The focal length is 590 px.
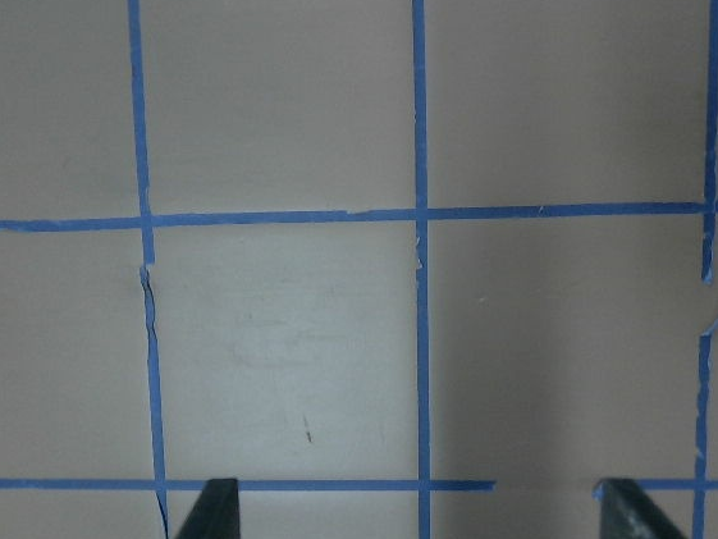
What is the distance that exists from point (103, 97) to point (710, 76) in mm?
513

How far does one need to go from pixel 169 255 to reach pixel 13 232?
0.143 m

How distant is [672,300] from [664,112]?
0.519ft

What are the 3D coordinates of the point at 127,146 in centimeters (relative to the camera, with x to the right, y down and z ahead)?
(-20.2, -10.7, 52.2)

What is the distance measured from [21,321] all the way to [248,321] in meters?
0.208

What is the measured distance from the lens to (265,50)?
509mm

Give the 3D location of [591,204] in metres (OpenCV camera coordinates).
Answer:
(0.197, -0.055, 0.501)

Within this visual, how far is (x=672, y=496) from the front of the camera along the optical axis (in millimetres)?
513

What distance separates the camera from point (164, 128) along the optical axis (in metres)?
0.519

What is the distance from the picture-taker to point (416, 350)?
1.704 feet

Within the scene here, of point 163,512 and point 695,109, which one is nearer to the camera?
point 695,109

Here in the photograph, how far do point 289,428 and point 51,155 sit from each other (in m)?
0.319

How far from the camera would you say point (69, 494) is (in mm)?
550

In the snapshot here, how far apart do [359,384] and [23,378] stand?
306 mm

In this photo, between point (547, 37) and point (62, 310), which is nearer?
point (547, 37)

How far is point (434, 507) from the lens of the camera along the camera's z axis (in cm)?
52.8

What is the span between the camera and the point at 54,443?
0.547 metres

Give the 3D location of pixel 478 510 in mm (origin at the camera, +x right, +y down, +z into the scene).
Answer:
(107, 216, 526)

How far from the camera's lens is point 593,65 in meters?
0.492

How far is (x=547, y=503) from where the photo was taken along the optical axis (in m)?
0.522

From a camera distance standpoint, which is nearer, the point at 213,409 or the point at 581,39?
the point at 581,39
